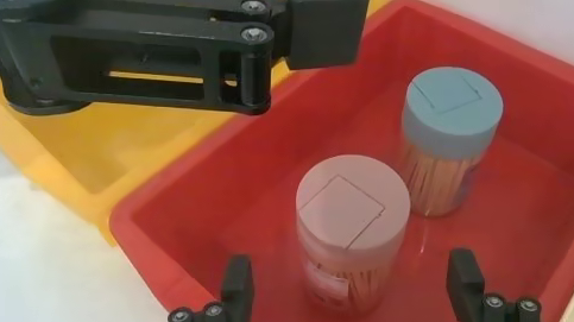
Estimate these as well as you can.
Q1. How far off is the pink-lid jar near (353, 200) from whoever took this picture?
A1. approx. 20 centimeters

Q2. Quick one: is the pink-lid jar near (353, 200) under 3.3 centimeters wide?
A2. no

